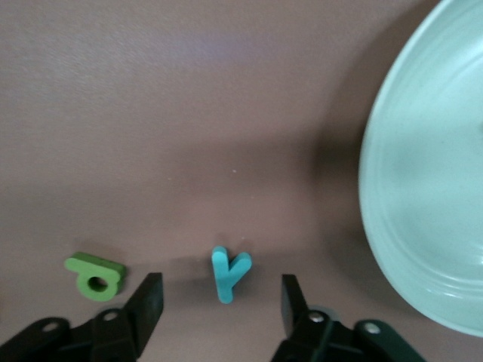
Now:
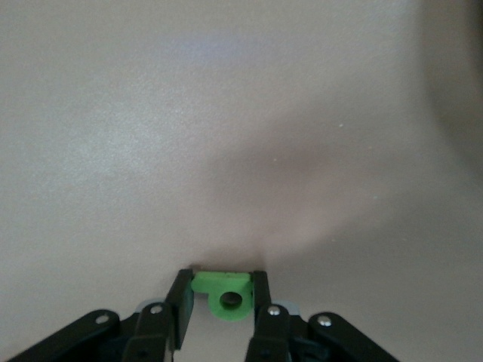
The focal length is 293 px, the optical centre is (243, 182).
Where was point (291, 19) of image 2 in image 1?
[224, 62]
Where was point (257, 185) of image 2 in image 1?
[147, 194]
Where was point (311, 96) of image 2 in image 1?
[218, 136]
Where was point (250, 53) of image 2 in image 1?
[177, 77]
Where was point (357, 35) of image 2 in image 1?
[274, 100]
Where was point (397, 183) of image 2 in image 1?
[264, 233]
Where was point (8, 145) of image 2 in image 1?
out of view
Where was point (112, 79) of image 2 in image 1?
[35, 45]
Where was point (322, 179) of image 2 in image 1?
[204, 209]
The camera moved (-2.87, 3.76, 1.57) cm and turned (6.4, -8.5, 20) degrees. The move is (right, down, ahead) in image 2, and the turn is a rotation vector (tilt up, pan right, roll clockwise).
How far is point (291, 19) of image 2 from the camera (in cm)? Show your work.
Match in image 1: (224, 62)
Lens distortion: small
Corrected for the turn = (224, 62) rotated by (-6.4, 8.5, -20) degrees = (234, 105)
Disparity in y = 105 - 19 = 86 px
Pixels from centre = 105 - 182 = -77 px
Depth = (focal length * move down - pixels from centre * move ahead) / disparity = (293 * 3.76 - (-77) * 1.57) / 86 = (1101.68 - (-120.89)) / 86 = 1222.57 / 86 = 14.2 cm
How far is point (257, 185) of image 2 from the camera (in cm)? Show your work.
Match in image 1: (147, 194)
Lens distortion: small
Corrected for the turn = (147, 194) rotated by (-6.4, 8.5, -20) degrees = (206, 250)
Disparity in y = 250 - 185 = 65 px
Pixels from centre = 250 - 182 = 68 px
Depth = (focal length * move down - pixels from centre * move ahead) / disparity = (293 * 3.76 - 68 * 1.57) / 65 = (1101.68 - 106.76) / 65 = 994.92 / 65 = 15.3 cm
